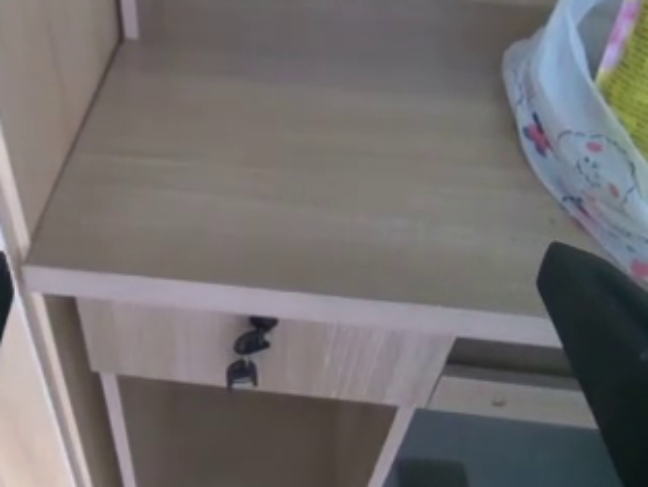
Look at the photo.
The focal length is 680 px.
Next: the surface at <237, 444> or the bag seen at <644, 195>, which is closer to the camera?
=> the bag seen at <644, 195>
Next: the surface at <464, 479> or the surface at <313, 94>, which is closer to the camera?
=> the surface at <313, 94>
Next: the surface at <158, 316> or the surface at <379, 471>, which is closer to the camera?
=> the surface at <158, 316>
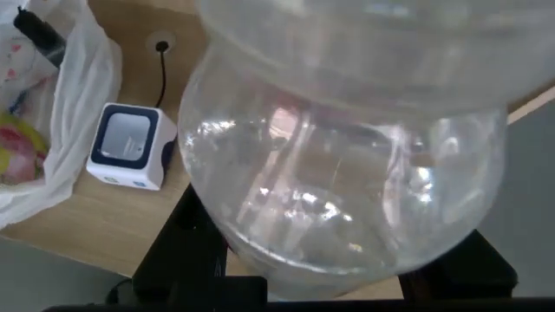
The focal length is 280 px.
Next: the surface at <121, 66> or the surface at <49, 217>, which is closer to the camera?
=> the surface at <49, 217>
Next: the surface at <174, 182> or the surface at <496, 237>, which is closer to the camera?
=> the surface at <174, 182>
